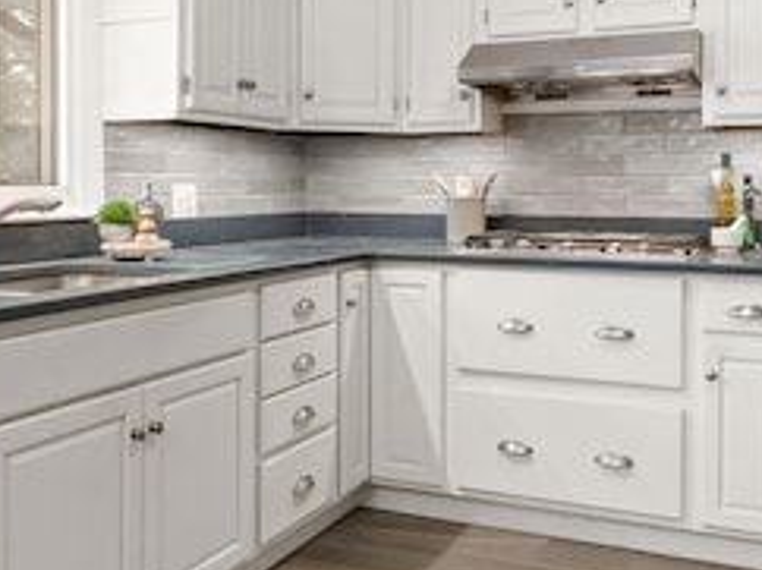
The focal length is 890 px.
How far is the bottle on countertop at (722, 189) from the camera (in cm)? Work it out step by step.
Edges: (722, 152), (726, 226)
Actual size ≈ 27.1 cm
Size in the image = √((726 − 722)² + (226 − 152)²) = 74 px
Distance = focal length × actual size ÷ size in the image = 890 × 27.1 ÷ 74 = 325.9 cm
